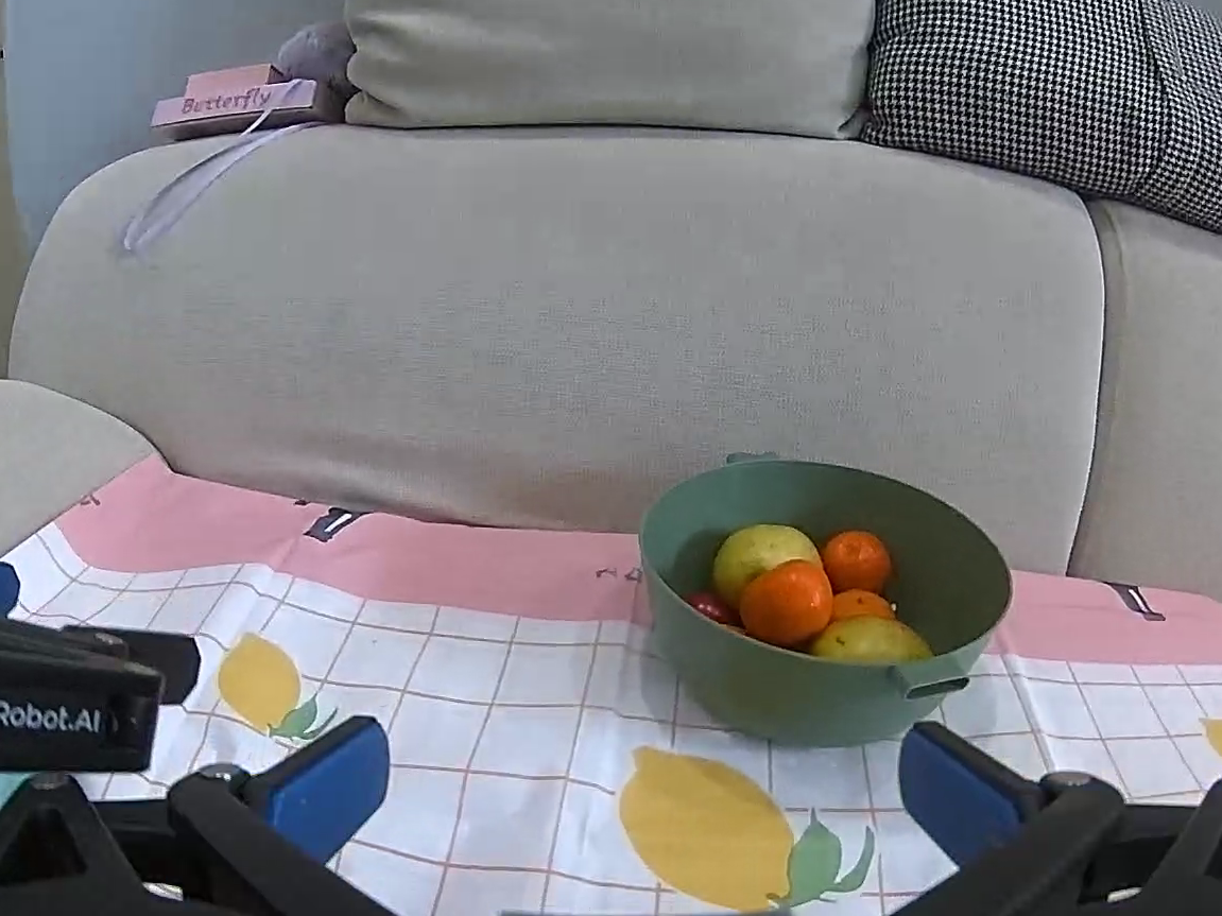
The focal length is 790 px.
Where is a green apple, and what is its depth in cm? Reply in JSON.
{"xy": [761, 548], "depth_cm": 41.6}
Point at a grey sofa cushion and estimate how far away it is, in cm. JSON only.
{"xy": [1009, 54], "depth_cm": 46.4}
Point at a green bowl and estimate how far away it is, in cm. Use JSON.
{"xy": [950, 586], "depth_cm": 41.3}
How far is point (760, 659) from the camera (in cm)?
31.9
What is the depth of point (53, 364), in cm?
55.8
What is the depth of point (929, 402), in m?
0.508
